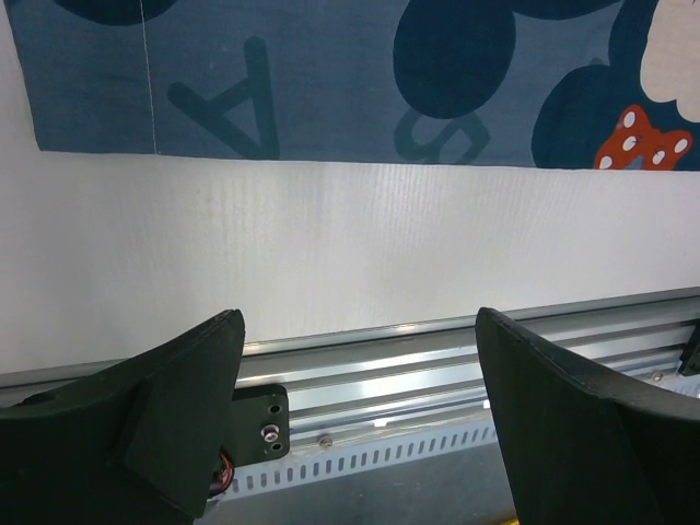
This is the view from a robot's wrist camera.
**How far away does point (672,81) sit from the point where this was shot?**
The camera is 27.3 cm from point (672,81).

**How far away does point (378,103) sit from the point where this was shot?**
The camera is 22.9 cm from point (378,103).

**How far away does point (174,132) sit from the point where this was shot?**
The camera is 20.8 cm from point (174,132).

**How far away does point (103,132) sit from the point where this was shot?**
The camera is 19.9 cm from point (103,132).

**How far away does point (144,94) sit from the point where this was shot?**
The camera is 19.7 cm from point (144,94).

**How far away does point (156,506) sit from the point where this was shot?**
The camera is 8.7 cm from point (156,506).

